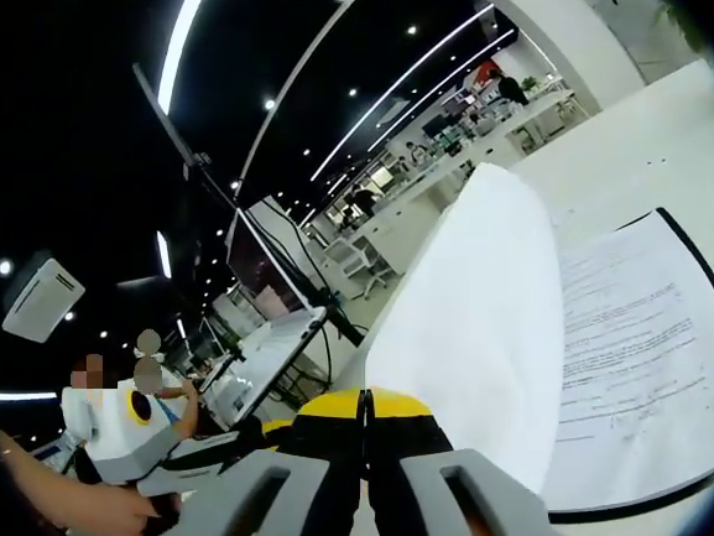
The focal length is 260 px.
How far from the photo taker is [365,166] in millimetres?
5763

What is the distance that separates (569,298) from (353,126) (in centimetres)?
534.2

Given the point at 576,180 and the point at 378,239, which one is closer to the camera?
the point at 576,180

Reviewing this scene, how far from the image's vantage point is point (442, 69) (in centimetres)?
475.1

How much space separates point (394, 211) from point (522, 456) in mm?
2761

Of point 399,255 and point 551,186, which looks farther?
point 399,255

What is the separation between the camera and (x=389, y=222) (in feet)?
8.748

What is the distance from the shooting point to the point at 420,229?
254.2 cm

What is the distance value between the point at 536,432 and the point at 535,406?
0.023m

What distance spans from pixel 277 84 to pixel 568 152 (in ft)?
10.016

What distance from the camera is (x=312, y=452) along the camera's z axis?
5.9 centimetres

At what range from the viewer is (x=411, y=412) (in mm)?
84

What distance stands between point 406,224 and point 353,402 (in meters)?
2.570

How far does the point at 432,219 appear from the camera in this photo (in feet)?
8.722

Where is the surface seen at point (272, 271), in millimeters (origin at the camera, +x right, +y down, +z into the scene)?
(-158, 6, 475)

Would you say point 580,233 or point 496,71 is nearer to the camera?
point 580,233

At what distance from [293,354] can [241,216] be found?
0.862 ft

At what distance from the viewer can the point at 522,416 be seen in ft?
0.473

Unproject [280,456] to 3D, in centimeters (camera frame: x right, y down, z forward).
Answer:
(-2.1, 5.1, 5.5)

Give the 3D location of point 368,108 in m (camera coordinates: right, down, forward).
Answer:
(0.206, -3.132, 4.437)

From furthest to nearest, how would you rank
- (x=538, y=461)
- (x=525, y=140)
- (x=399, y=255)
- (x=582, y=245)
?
(x=525, y=140), (x=399, y=255), (x=582, y=245), (x=538, y=461)

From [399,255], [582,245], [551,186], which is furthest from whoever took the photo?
[399,255]

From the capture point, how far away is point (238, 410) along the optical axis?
36.8cm
